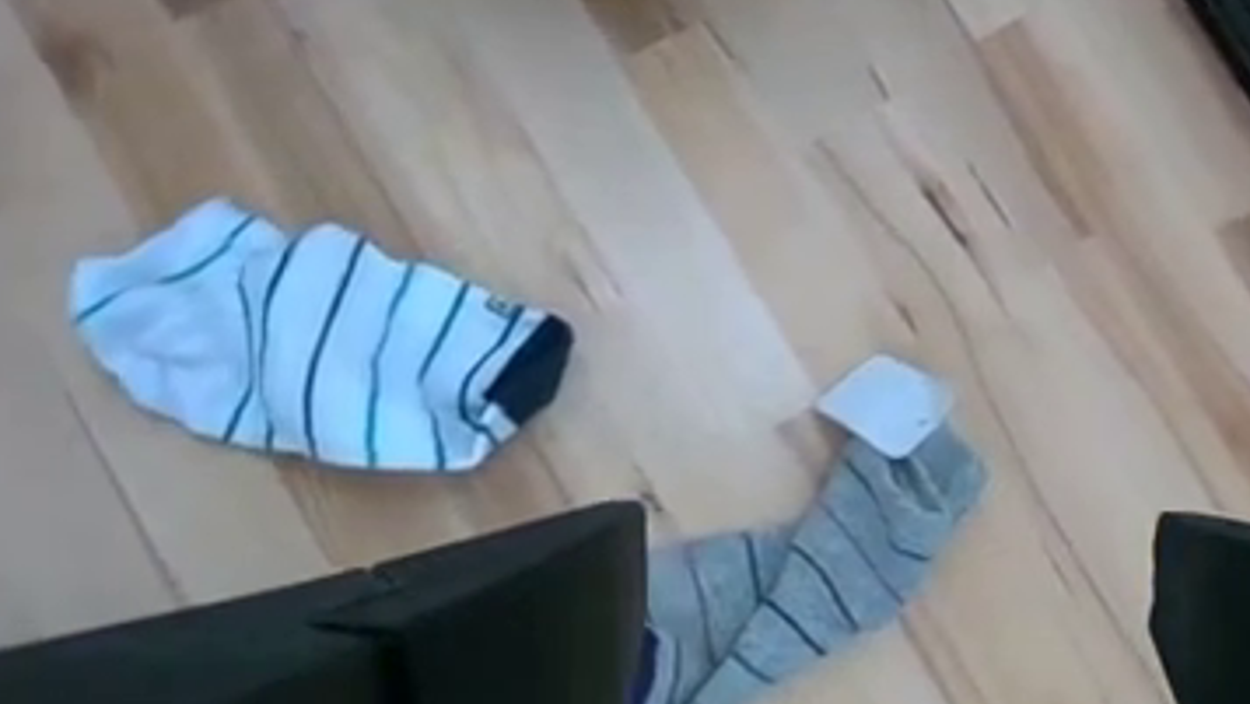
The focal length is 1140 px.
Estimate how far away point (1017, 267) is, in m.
0.448
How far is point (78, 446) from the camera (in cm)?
37.4
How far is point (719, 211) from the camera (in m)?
0.429
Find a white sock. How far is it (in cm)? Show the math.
Location: (320, 352)
Edges: (73, 288), (555, 394)
Size in pixels = √((555 − 73)² + (394 − 288)²) = 494 px
Real size ≈ 15.3 cm
Depth = focal length × real size ÷ size in pixels = 1140 × 15.3 ÷ 494 = 35.3 cm
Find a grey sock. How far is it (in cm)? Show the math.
Location: (772, 597)
Edges: (661, 651), (980, 463)
Size in pixels = √((980 − 661)² + (651 − 463)²) = 370 px
Real size ≈ 13.2 cm
Depth = focal length × real size ÷ size in pixels = 1140 × 13.2 ÷ 370 = 40.7 cm
